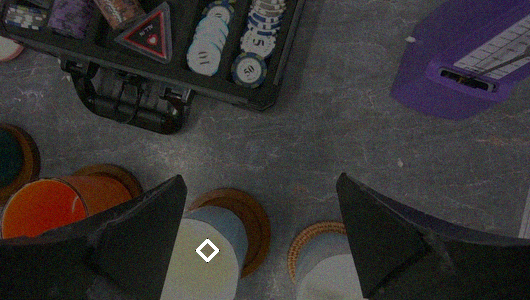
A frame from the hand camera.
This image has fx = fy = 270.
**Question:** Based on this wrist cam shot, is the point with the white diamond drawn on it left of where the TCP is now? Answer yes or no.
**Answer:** Yes.

